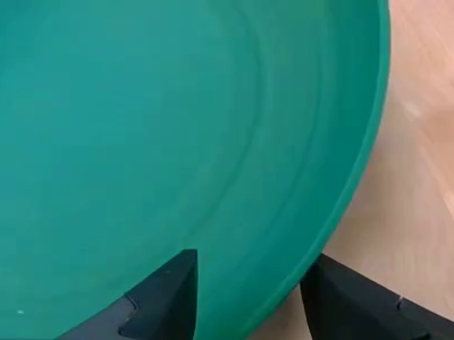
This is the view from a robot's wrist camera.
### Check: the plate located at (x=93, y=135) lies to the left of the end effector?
Yes.

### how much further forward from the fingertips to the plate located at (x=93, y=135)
6.0 centimetres.

